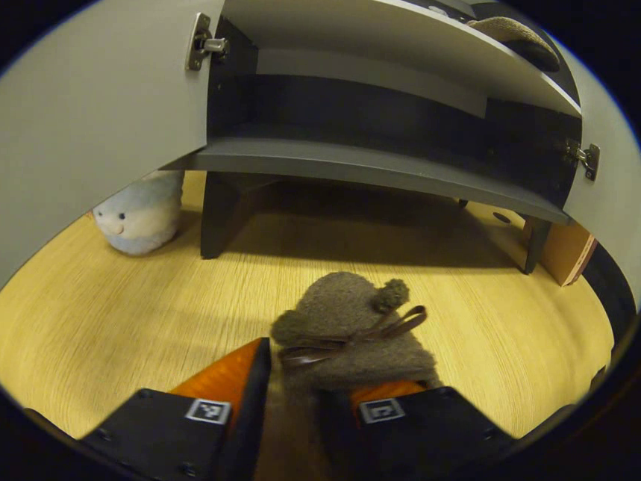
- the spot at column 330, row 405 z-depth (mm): 75
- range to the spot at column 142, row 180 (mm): 166
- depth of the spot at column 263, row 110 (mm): 369
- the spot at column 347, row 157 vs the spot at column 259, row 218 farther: spot at column 259, row 218
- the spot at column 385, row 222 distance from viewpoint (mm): 354
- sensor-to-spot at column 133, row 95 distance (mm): 65
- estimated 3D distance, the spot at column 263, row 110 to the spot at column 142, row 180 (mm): 299
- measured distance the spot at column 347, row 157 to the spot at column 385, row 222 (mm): 191
